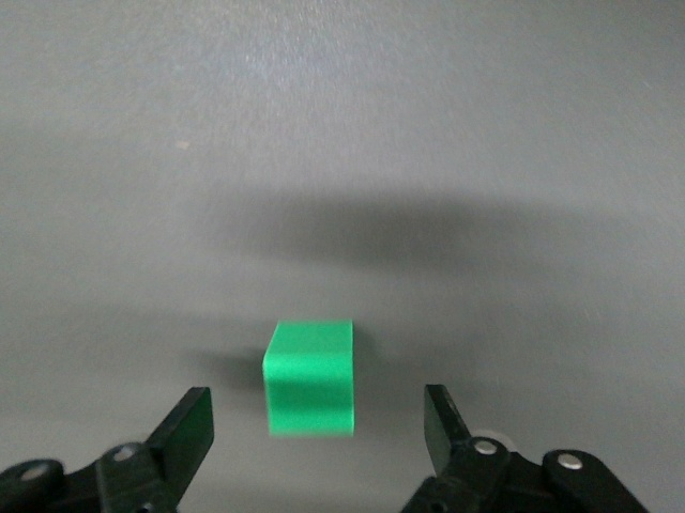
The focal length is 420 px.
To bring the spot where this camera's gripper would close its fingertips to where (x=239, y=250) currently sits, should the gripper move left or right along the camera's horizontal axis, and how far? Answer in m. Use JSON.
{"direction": "left", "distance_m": 0.035}

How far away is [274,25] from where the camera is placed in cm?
15.5

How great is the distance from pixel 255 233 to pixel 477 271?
3.80 inches

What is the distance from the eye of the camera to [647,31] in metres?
0.15

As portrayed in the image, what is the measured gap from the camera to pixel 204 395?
14.7cm

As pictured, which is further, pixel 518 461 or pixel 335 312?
pixel 335 312

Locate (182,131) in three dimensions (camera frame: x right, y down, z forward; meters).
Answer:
(-0.065, -0.052, 0.165)

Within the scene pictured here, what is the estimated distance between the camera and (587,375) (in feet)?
0.62

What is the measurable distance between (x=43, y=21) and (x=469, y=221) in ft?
0.60

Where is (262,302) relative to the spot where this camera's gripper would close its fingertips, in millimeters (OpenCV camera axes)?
(-26, -44, 19)

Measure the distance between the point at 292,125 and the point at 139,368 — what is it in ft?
0.43

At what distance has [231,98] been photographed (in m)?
0.16

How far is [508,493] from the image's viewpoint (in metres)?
0.10

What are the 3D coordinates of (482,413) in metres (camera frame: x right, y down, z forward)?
(0.065, 0.072, 0.196)

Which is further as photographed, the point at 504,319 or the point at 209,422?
the point at 504,319

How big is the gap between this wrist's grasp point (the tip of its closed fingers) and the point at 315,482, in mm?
65

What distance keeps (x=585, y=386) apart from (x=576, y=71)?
13.8 cm

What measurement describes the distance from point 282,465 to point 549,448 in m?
0.13

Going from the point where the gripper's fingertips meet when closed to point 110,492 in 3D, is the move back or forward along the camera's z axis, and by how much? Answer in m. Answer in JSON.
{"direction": "back", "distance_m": 0.075}

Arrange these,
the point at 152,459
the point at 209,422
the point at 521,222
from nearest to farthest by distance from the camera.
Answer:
the point at 152,459
the point at 209,422
the point at 521,222

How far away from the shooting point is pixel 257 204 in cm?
17.2

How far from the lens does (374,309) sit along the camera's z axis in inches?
7.22

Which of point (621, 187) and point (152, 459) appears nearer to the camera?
point (152, 459)

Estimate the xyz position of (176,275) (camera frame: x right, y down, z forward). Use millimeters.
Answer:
(-74, 6, 181)

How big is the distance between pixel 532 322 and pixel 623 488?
9.8 cm

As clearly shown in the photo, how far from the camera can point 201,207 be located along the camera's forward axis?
0.17 m

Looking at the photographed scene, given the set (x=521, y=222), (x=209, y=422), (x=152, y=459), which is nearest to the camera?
(x=152, y=459)
